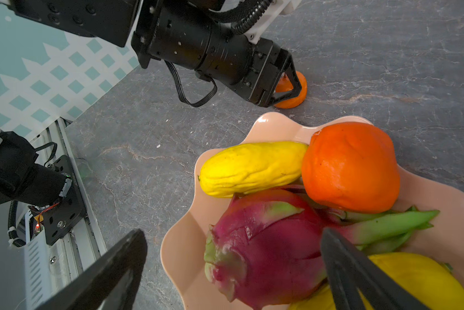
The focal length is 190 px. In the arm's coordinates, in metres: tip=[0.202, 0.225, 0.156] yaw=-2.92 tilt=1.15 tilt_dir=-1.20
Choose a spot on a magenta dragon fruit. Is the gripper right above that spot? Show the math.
Magenta dragon fruit: pixel (264, 266)
Spot straight below the gripper: (256, 257)
Gap right in the image ≈ 0.005 m
Gap up in the image ≈ -0.005 m
Image right, in the arm's axes = (cos(yaw), sin(yaw)) = (cos(-2.92), sin(-2.92)) = (-0.976, -0.220)
Image up, in the arm's axes = (-sin(yaw), cos(yaw)) = (0.220, -0.976)
Move = gap right × image right + gap up × image up = 0.005 × (-0.976, -0.220) + (-0.005) × (0.220, -0.976) = (-0.006, 0.004) m
Goal = tip + move = (0.202, 0.225) + (-0.006, 0.004) = (0.196, 0.229) m
Length of the move = √((-0.006)² + 0.004²) = 0.007 m
Lined up (within 0.02 m)? 0.007 < 0.02, so yes
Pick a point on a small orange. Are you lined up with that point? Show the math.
Small orange: pixel (350, 173)
Spot straight below the gripper: (256, 257)
Gap right in the image ≈ 0.078 m
Gap up in the image ≈ 0.045 m
Image right, in the arm's axes = (cos(yaw), sin(yaw)) = (cos(-2.92), sin(-2.92)) = (-0.976, -0.220)
Image up, in the arm's axes = (-sin(yaw), cos(yaw)) = (0.220, -0.976)
Move = gap right × image right + gap up × image up = 0.078 × (-0.976, -0.220) + 0.045 × (0.220, -0.976) = (-0.066, -0.061) m
Goal = tip + move = (0.202, 0.225) + (-0.066, -0.061) = (0.136, 0.164) m
Length of the move = √((-0.066)² + (-0.061)²) = 0.090 m
Lined up (within 0.02 m)? 0.090 ≥ 0.02, so no
